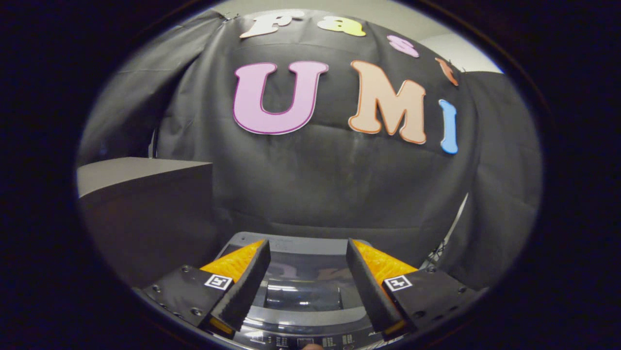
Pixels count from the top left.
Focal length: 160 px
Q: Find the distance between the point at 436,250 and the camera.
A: About 0.598 m
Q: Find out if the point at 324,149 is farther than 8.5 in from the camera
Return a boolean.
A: True
